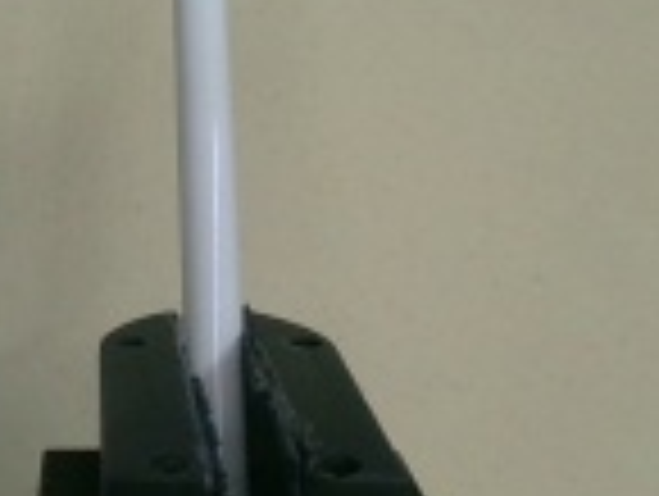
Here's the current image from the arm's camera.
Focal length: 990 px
[request] Out of point 174,238 and the chopstick near 206,134, which is closer in?
[reply] The chopstick near 206,134.
[request] Quick one: depth of point 552,11? Give it in cm.
[reply] About 22.0 cm.
[request] How much distance separates the camera from point 606,288? Give it in cm.
[reply] About 18.8 cm.
[request] What depth would a depth sensor at the camera report for point 656,29? Give it in cm.
[reply] About 22.8 cm.
[request] Need to know if point 274,439 is further from the camera than point 620,184.
[reply] Nope.
[request] Point 652,38 — depth? Give it in cm.
[reply] About 22.6 cm.
